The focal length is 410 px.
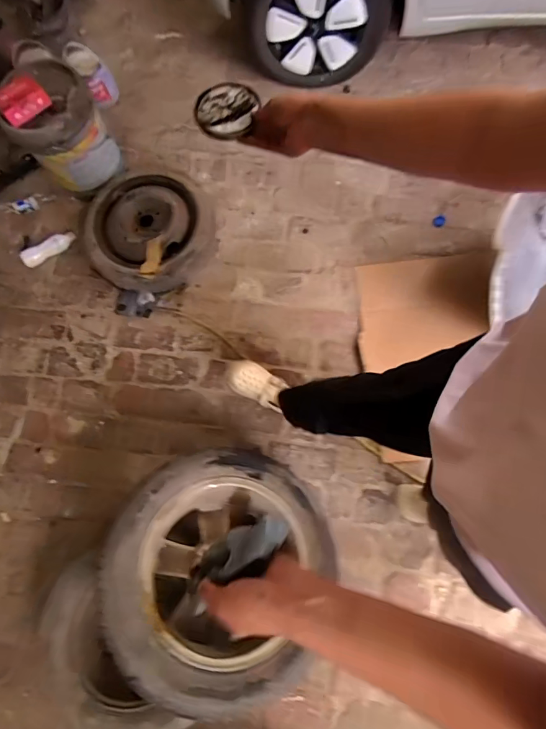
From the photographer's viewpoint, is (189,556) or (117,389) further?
(117,389)

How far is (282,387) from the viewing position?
4.162ft

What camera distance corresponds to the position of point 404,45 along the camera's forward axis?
1.530m

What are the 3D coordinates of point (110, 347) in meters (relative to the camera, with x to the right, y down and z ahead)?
(-0.564, -0.059, 1.440)

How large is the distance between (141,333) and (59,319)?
288mm

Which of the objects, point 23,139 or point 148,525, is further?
point 23,139

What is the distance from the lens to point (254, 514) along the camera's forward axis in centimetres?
121.8

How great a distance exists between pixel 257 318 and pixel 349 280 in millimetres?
347

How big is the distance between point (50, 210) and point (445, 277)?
4.745 feet

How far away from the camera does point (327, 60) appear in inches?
59.48

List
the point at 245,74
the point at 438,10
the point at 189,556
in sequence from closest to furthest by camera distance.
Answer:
1. the point at 189,556
2. the point at 438,10
3. the point at 245,74

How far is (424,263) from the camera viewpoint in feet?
4.787

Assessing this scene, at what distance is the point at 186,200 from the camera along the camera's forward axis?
4.789 feet

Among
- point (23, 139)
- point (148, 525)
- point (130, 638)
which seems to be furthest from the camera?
point (23, 139)

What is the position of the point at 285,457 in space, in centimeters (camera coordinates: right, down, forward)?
(3.9, 30.4, 134.9)

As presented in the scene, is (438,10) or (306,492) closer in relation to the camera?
(306,492)

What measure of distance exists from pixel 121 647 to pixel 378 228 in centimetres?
145.9

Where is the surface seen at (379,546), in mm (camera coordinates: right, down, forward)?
(333, 568, 1298)

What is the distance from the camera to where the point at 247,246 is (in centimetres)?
149.6

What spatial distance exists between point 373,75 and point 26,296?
1.527 m

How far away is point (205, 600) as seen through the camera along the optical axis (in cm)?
39.0

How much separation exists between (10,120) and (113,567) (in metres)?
1.282

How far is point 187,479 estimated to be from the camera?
3.503 feet
